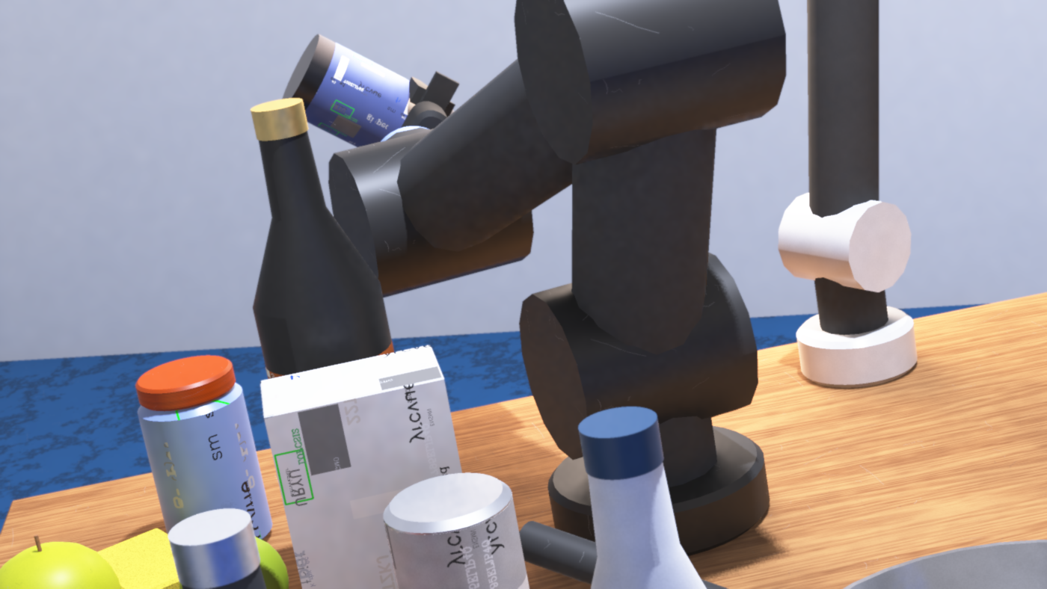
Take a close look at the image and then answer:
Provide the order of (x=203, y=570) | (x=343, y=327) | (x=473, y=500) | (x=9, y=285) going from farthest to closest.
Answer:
(x=9, y=285), (x=343, y=327), (x=473, y=500), (x=203, y=570)

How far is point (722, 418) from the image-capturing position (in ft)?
4.282

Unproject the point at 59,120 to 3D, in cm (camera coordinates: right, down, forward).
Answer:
(-105.0, -39.4, 422.6)

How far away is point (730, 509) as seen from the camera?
1.109m

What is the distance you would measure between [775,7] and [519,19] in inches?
5.51

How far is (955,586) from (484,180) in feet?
1.214

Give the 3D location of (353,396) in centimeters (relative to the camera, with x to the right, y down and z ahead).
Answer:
(-9.0, 5.4, 98.6)

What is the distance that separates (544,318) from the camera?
1.107m

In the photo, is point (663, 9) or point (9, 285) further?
point (9, 285)

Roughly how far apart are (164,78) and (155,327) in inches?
23.63

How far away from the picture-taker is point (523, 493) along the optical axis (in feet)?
4.064

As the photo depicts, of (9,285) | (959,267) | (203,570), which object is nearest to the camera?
(203,570)

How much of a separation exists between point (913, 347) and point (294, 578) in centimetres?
47.2

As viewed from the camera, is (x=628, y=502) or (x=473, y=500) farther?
(x=473, y=500)

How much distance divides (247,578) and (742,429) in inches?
26.08

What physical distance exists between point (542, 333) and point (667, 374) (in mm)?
81

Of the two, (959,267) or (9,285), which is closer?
(959,267)

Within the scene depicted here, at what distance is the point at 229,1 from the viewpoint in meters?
4.000

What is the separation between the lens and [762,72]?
97.4cm

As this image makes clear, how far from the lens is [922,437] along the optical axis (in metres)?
1.217

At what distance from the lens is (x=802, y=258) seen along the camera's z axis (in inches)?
51.93

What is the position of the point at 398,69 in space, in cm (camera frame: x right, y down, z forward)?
(-26.3, -47.4, 393.6)

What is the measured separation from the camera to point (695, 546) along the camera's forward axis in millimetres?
1104
